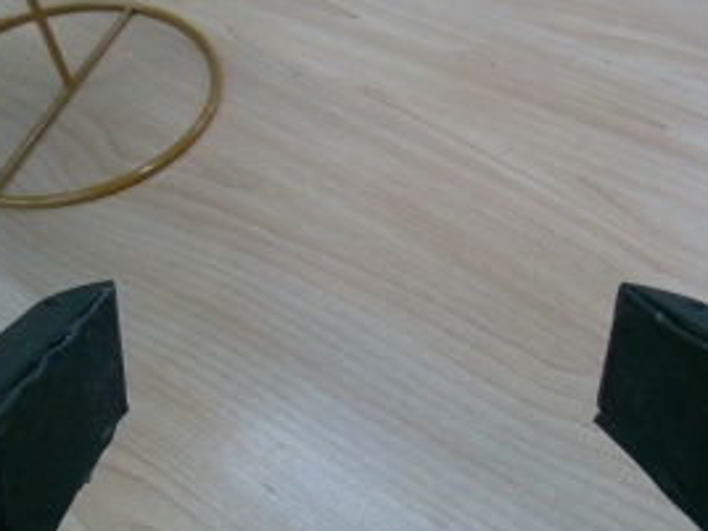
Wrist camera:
In the real scene, pixel (503, 207) and pixel (439, 207) are separated by 2.8 cm, point to point.
In this photo, of pixel (339, 447) and pixel (439, 207), the one closer to the camera is pixel (339, 447).
A string stretched from pixel (667, 373) to pixel (339, 447) would measure 13.2 cm.
Looking at pixel (667, 373) and pixel (426, 339), the one further back is pixel (426, 339).
The range from the camera to pixel (326, 262) is 23.9 cm.
The depth of pixel (503, 207) is 26.2 cm.
The distance between the lens and pixel (199, 88) is 29.6 cm.
